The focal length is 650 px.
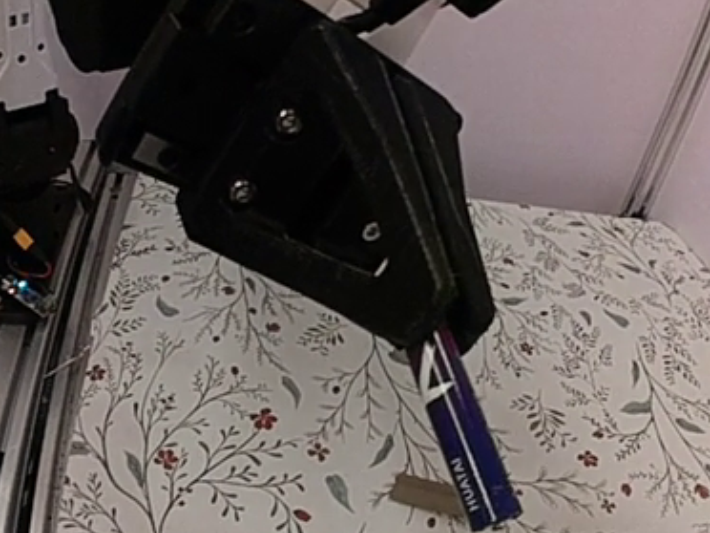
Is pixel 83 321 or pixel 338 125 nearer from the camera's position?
pixel 338 125

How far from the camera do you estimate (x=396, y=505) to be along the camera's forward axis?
0.41 m

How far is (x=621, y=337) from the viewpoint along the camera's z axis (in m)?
0.61

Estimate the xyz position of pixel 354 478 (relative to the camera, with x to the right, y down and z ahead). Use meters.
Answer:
(-0.002, 0.142, 0.423)

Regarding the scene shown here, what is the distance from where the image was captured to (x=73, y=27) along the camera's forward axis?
262mm

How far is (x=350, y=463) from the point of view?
17.04 inches

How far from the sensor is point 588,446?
48.3cm

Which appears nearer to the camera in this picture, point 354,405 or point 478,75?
point 354,405

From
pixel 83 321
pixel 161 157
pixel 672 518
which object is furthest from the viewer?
pixel 83 321

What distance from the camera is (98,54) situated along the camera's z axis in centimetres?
25.4

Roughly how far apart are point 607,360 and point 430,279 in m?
0.51

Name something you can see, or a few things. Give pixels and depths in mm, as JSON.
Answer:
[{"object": "tan cover panel", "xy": [420, 495], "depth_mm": 417}, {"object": "battery", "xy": [468, 442], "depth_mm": 113}]

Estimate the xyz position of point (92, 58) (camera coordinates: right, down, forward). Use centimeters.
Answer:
(-11.5, -8.9, 25.8)

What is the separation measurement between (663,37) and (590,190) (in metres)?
0.24

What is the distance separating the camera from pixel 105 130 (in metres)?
0.16

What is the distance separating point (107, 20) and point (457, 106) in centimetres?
58.1

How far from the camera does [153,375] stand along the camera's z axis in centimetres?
46.2

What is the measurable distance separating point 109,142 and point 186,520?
283 millimetres
